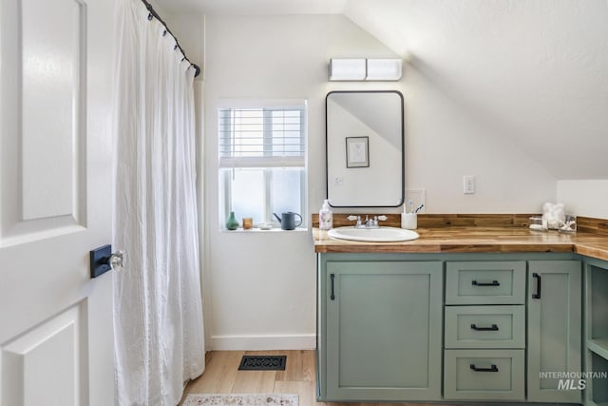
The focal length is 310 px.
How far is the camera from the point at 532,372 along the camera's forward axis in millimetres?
1518

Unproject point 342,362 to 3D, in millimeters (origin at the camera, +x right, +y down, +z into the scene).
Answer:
(193, 799, 1546)

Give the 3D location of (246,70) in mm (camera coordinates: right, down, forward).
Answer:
(-384, -883, 2064)

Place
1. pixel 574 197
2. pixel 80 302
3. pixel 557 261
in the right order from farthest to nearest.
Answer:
pixel 574 197 → pixel 557 261 → pixel 80 302

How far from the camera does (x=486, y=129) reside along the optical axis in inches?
79.9

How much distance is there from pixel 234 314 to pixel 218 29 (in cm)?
191

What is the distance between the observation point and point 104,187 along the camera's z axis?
2.81 feet

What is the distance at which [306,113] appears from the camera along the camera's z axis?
2102mm

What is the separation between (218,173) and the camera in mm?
2104

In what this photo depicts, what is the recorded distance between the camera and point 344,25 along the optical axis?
6.72 ft

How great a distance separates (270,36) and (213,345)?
6.95 feet

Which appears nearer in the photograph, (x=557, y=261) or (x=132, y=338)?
(x=132, y=338)

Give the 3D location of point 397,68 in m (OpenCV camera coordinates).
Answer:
(0.60, -0.86, 1.98)

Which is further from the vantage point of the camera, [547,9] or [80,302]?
[547,9]

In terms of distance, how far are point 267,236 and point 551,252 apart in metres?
1.57

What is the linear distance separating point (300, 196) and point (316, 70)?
0.85 metres

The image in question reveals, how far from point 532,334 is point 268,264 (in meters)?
1.50

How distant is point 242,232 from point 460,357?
56.6 inches

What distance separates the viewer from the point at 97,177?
81 centimetres

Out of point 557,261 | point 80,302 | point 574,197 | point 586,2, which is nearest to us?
point 80,302

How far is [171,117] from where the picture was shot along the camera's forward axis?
156 centimetres

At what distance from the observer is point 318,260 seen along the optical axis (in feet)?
5.17
